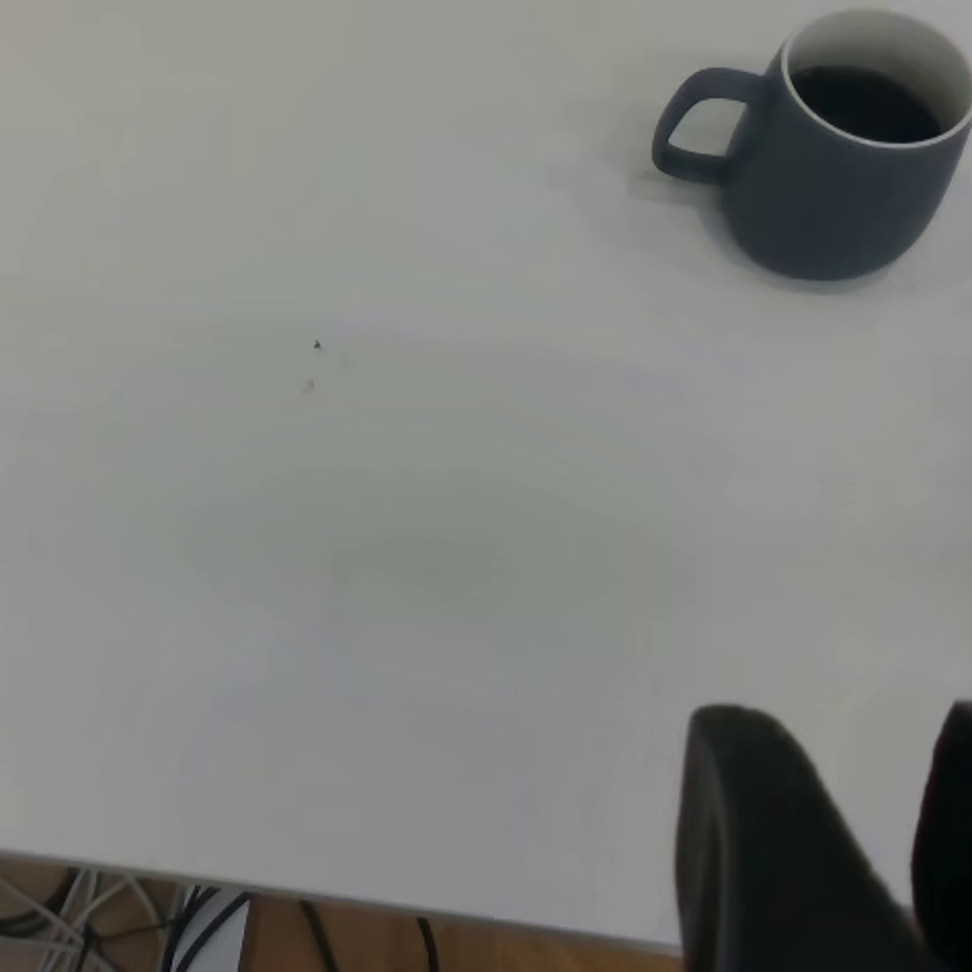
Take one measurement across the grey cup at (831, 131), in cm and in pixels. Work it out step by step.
Actual span ≈ 10.0 cm
Edges: (768, 69), (926, 224)
Span in pixels = √((926 - 768)² + (224 - 69)²) = 221 px
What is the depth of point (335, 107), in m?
0.628
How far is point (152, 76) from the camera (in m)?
0.638
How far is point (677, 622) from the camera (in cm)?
50.4
